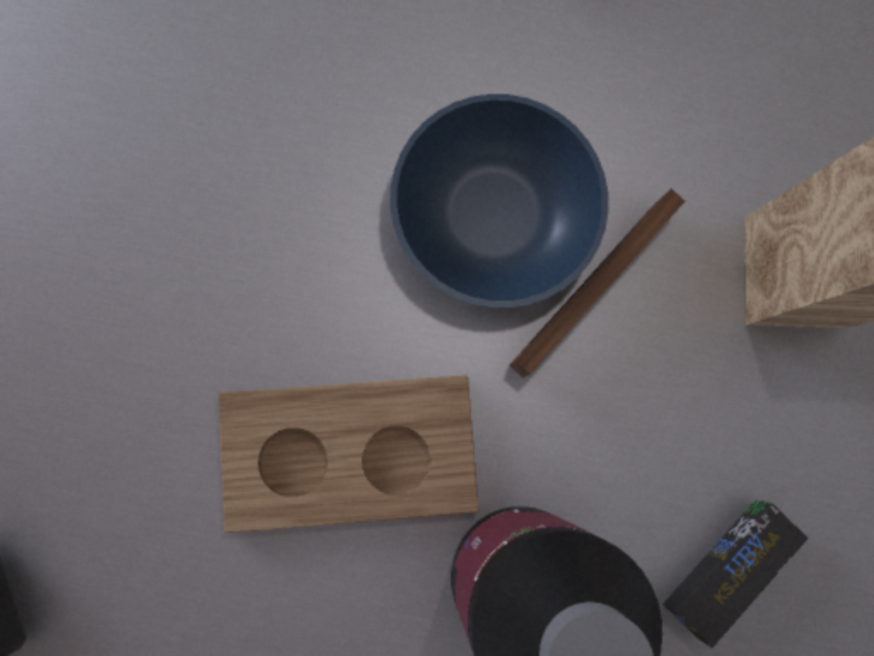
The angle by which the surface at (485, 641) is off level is 58°.
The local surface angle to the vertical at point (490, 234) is 90°.
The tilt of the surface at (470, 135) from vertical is 41°.
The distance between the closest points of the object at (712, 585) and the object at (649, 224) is 5 inches.
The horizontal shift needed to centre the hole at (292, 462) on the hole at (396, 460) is 2 inches.
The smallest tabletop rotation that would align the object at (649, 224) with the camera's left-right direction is 48°.
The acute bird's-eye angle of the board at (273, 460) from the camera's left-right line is 4°.
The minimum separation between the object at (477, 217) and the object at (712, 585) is 5 inches.
